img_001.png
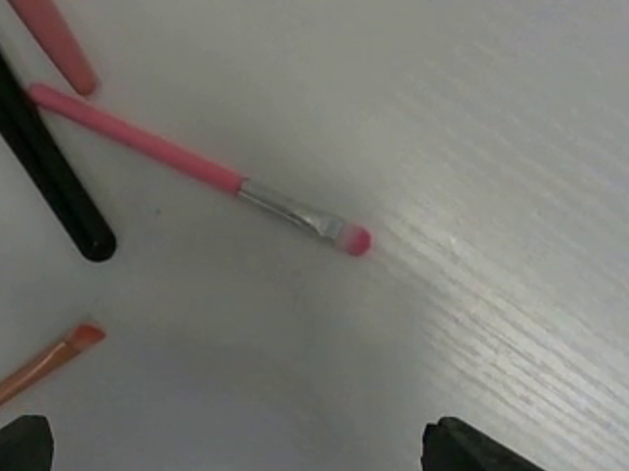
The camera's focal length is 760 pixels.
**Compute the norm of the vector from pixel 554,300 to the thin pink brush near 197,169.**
~10.5 cm.

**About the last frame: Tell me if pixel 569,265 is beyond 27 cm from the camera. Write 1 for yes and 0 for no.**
0

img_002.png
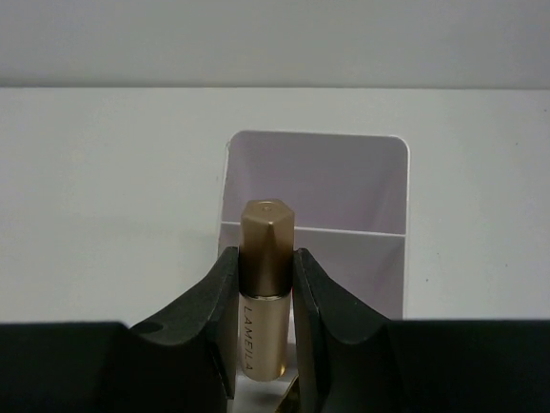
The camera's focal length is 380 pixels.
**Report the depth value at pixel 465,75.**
~41.1 cm.

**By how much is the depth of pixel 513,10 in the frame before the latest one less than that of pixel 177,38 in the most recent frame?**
19.5 cm.

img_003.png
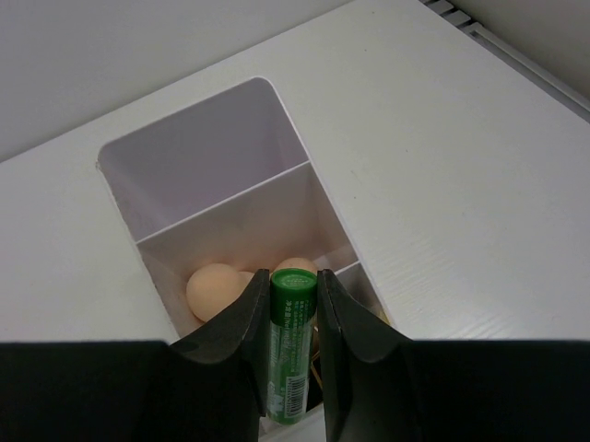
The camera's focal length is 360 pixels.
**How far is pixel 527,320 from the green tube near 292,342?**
~18.7 cm.

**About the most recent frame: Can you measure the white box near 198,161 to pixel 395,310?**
~16.2 cm.

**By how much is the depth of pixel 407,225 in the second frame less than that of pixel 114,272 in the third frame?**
11.4 cm.

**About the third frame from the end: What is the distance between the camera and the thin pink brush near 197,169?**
~21.2 cm.

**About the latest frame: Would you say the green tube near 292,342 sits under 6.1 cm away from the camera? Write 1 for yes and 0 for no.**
0

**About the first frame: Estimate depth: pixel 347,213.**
~21.4 cm.

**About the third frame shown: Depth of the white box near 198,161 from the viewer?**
~20.5 cm.

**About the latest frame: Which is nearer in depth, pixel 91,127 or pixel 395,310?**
Pixel 395,310.

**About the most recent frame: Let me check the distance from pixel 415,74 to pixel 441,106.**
~5.0 cm.

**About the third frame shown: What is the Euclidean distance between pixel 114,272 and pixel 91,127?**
~18.4 cm.

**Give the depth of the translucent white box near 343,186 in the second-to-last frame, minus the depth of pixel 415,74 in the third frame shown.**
-13.6 cm.

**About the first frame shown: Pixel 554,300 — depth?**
~21.3 cm.

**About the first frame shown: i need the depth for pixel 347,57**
~21.5 cm.

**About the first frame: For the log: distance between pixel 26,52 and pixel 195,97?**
~5.0 cm.

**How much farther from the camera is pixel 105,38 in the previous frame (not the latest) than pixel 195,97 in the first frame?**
20.2 cm.

